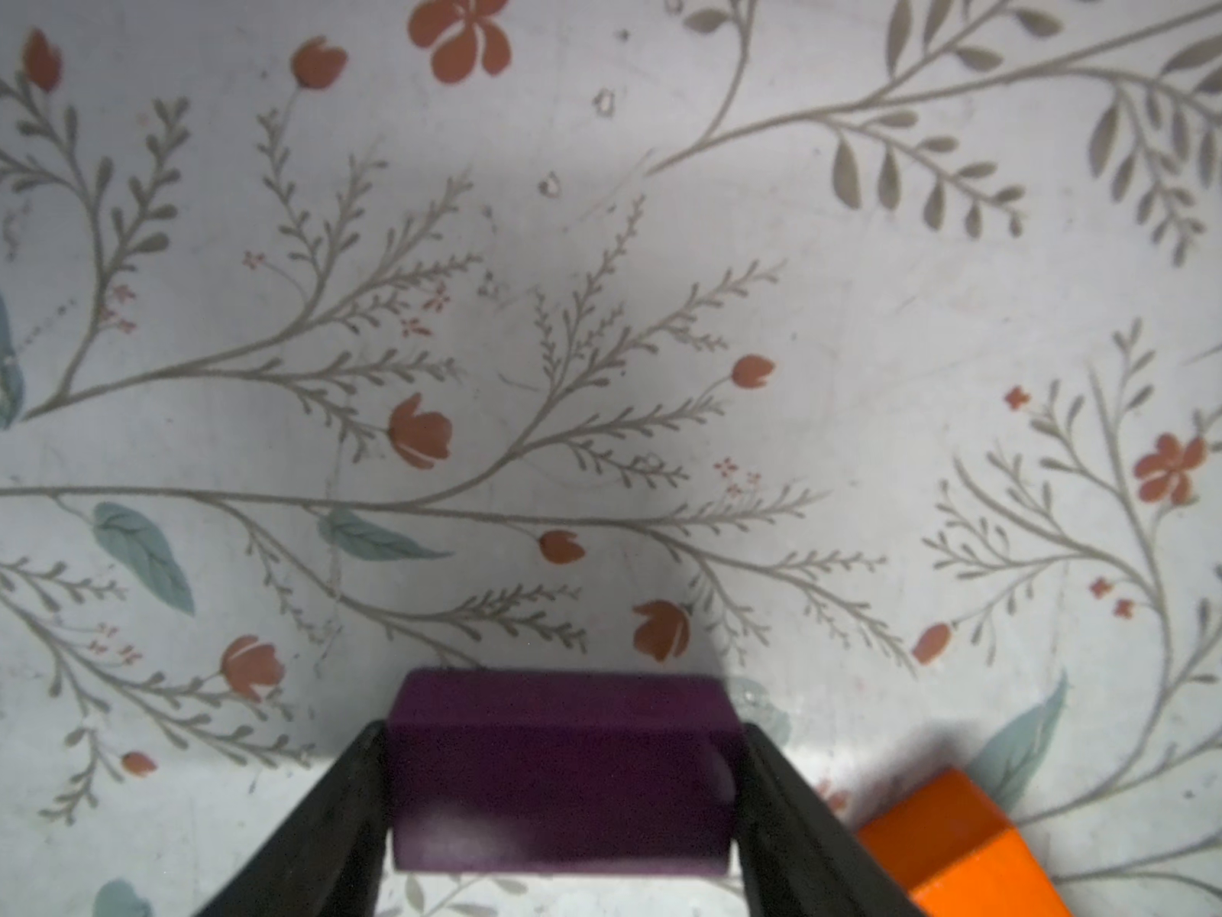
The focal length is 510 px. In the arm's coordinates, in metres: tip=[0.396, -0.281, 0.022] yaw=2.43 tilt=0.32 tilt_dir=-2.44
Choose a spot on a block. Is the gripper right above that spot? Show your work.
Block: at (563, 785)
Where the gripper would land: (564, 750)
Error right in the picture: about -0.001 m
Error up in the picture: about 0.002 m
Picture right, in the arm's axes = (cos(yaw), sin(yaw)) = (cos(2.43), sin(2.43)) = (-0.757, 0.653)
Picture up, in the arm's axes = (-sin(yaw), cos(yaw)) = (-0.653, -0.757)
Move = error right * picture right + error up * picture up = -0.001 * (-0.757, 0.653) + 0.002 * (-0.653, -0.757) = (-0.001, -0.002) m
Goal = tip + move = (0.396, -0.281) + (-0.001, -0.002) = (0.395, -0.283) m
Distance to move = sqrt((-0.001)^2 + (-0.002)^2) = 0.002 m
Lined up (within 0.02 m)? 0.002 < 0.02, so yes
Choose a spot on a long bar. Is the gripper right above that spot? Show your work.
Long bar: at (960, 850)
Where the gripper would land: (564, 750)
Error right in the picture: about 0.071 m
Error up in the picture: about -0.015 m
Picture right, in the arm's axes = (cos(yaw), sin(yaw)) = (cos(2.43), sin(2.43)) = (-0.757, 0.653)
Picture up, in the arm's axes = (-sin(yaw), cos(yaw)) = (-0.653, -0.757)
Move = error right * picture right + error up * picture up = 0.071 * (-0.757, 0.653) + (-0.015) * (-0.653, -0.757) = (-0.044, 0.058) m
Goal = tip + move = (0.396, -0.281) + (-0.044, 0.058) = (0.352, -0.223) m
Distance to move = sqrt((-0.044)^2 + 0.058^2) = 0.073 m
Lined up (within 0.02 m)? 0.073 >= 0.02, so no
